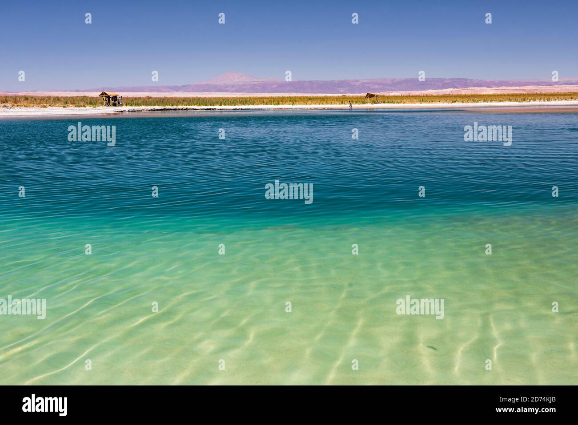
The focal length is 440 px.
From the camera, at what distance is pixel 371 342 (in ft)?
20.5

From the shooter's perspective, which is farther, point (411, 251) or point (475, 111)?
point (475, 111)

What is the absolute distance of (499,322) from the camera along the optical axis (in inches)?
264

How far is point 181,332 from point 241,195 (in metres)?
9.31

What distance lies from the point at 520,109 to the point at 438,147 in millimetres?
55616

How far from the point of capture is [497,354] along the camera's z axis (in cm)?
589

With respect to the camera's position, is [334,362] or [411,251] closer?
[334,362]

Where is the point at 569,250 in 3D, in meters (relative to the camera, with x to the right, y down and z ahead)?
(6.20, 0.84, 9.63)

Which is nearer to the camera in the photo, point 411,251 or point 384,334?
point 384,334

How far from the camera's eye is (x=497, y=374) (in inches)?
216

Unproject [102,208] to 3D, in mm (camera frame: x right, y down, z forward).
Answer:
(-5936, -141, 13852)

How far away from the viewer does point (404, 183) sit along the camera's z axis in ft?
56.2

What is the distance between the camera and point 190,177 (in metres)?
19.0

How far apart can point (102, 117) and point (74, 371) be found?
78.2 metres

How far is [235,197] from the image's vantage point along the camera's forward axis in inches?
599

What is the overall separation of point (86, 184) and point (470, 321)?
51.9ft

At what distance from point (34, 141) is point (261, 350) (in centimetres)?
3685

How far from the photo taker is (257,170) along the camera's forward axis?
20.9m

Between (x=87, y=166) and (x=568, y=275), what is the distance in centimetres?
2146

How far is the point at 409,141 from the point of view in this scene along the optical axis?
104 feet

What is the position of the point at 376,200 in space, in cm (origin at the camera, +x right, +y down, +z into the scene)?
(293, -42, 1461)
